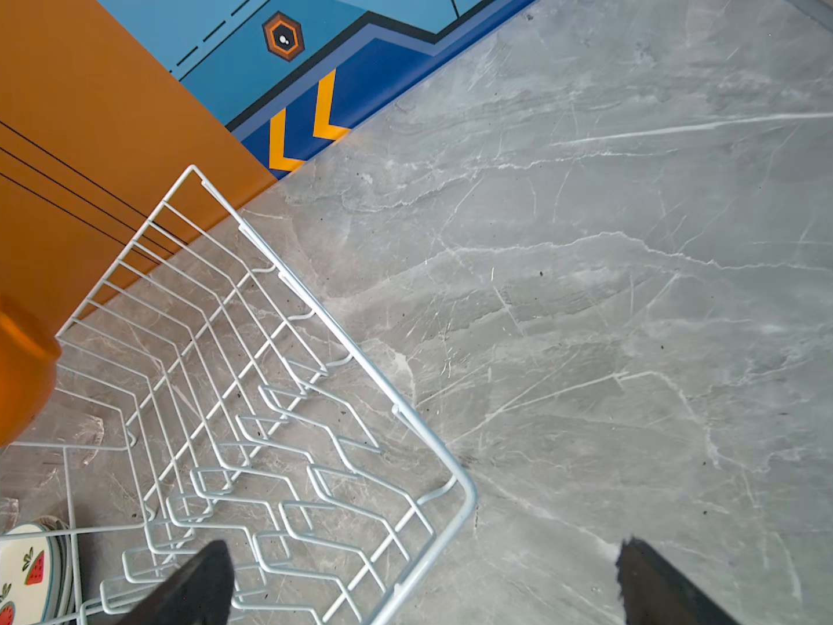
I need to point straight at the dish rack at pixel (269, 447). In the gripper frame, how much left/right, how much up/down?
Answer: Left by 14.5cm and down by 17.0cm
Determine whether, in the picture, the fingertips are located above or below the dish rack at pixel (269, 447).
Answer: Below
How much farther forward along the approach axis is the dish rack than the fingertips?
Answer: 23.0cm
